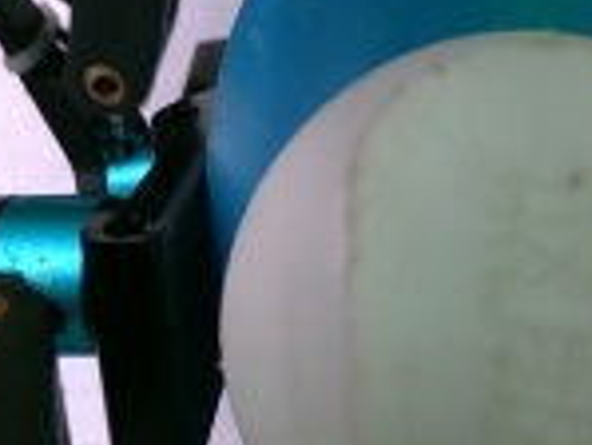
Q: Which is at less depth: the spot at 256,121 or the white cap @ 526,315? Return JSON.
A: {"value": "white cap @ 526,315"}
